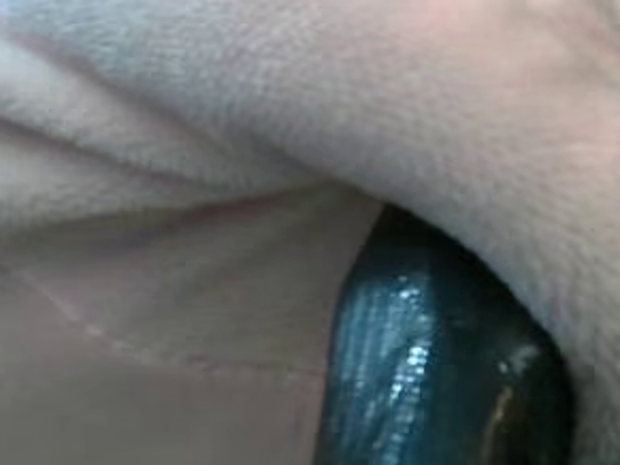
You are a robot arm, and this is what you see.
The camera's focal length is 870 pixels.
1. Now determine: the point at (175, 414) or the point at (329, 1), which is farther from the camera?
The point at (175, 414).
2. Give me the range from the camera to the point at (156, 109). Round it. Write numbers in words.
Seven centimetres.
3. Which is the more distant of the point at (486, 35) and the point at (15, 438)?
The point at (15, 438).
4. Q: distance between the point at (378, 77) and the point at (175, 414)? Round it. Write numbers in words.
Six centimetres.
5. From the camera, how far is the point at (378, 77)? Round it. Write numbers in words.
Six centimetres.
